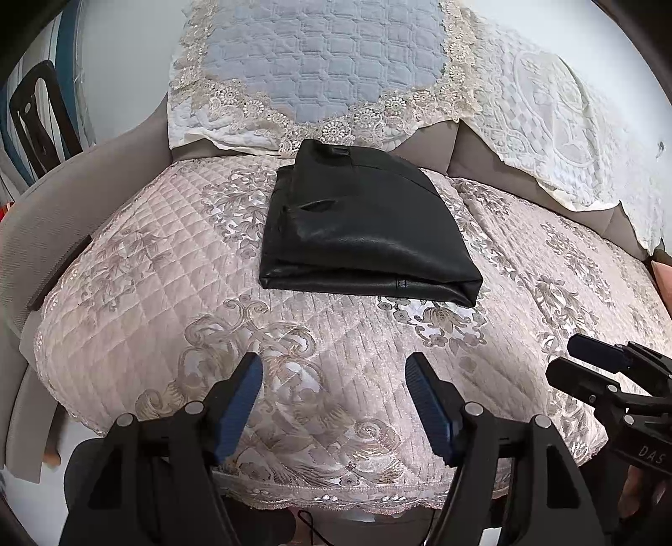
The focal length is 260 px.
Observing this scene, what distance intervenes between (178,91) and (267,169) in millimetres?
367

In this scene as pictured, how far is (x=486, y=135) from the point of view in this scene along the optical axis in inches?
18.45

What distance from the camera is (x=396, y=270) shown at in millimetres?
222

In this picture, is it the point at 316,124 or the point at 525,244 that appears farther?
the point at 316,124

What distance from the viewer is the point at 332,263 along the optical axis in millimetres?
216

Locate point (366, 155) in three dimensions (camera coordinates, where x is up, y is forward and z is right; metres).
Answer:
(0.178, 0.316, 0.047)

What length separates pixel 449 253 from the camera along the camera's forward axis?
0.236 meters

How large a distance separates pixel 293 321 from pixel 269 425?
9.0 centimetres

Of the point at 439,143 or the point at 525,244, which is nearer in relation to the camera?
the point at 525,244

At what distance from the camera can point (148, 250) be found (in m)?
0.259

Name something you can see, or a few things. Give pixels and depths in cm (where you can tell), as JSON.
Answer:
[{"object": "lace-edged backrest cover", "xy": [319, 63]}, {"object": "quilted sofa seat cover", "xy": [168, 294], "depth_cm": 21.7}]

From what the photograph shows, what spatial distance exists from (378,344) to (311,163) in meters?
0.229

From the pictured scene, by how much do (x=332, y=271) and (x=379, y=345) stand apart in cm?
7.8

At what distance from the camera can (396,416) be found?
0.166 meters

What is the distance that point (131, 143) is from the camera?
1.215 ft

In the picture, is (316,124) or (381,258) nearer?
(381,258)

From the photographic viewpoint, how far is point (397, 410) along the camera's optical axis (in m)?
0.169

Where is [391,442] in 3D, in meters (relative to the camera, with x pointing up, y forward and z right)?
(-0.110, 0.154, 0.042)
